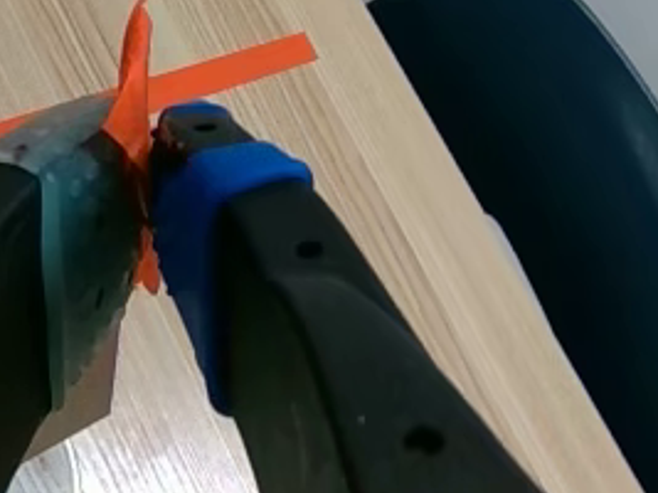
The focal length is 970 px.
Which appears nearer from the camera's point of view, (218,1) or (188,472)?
(188,472)

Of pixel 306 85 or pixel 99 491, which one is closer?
pixel 99 491

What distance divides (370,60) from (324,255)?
53.9cm

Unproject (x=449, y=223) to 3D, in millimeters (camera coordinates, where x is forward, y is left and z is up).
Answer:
(612, -74, 16)

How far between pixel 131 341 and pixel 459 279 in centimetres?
22.3

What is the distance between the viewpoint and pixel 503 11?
2.062 feet

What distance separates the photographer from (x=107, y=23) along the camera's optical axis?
0.507 m

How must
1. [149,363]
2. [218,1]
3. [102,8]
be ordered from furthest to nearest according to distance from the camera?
[218,1], [102,8], [149,363]

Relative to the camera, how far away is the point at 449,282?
0.597 m

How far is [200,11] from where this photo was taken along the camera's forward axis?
54.7cm

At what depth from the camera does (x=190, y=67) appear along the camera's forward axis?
20.93 inches

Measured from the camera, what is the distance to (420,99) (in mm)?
656

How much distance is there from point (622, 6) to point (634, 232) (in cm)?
79.5

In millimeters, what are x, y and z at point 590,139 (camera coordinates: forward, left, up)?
(632, -167, 70)

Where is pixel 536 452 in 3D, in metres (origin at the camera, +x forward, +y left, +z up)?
(0.594, -0.119, -0.118)

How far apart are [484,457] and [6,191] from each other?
5.5 centimetres

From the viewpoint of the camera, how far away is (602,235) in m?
0.640

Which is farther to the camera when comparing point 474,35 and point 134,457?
point 474,35

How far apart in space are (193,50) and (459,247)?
8.08 inches

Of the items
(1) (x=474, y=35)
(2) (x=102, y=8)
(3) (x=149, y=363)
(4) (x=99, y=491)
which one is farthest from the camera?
(1) (x=474, y=35)

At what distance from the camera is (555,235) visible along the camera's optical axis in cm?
65.0

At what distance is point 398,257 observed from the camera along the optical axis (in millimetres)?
579

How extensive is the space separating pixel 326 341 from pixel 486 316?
53.6 cm
